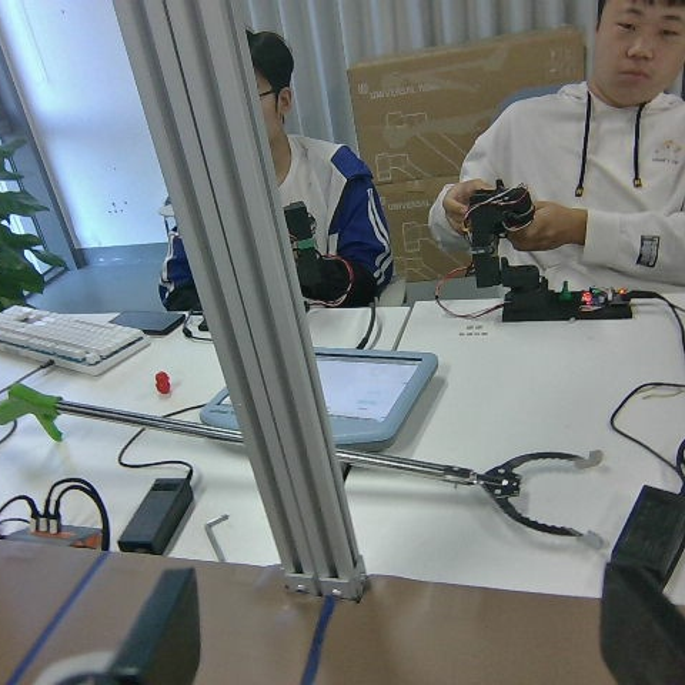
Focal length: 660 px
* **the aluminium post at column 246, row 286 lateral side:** left
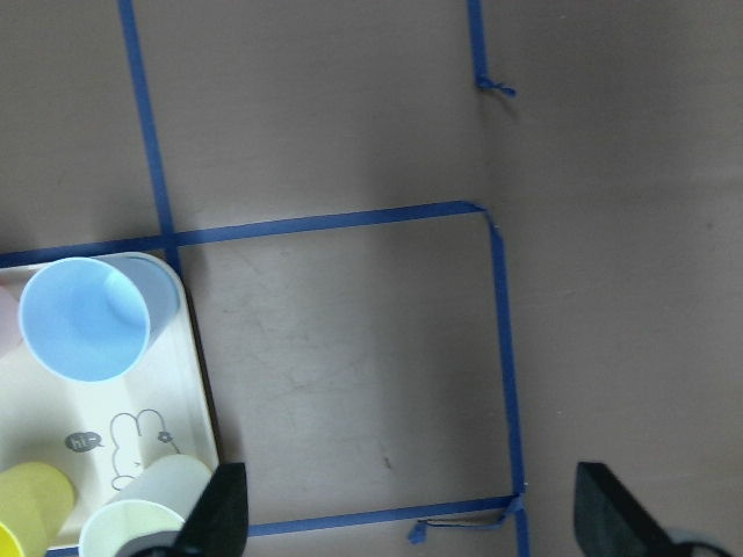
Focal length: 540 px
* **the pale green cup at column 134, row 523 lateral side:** left
